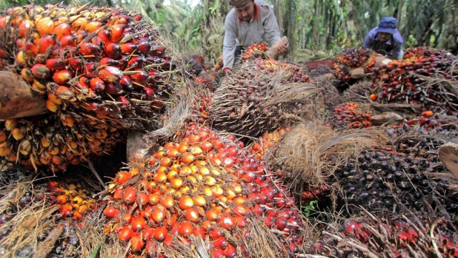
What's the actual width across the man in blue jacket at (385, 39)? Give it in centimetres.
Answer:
40.0 centimetres
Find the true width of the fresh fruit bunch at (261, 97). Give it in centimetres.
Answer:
33.6 centimetres
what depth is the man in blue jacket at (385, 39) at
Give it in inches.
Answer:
137.1 inches
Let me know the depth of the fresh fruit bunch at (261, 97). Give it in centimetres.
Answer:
152.7 centimetres
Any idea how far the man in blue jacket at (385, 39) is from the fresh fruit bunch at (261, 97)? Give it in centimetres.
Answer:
255.7 centimetres
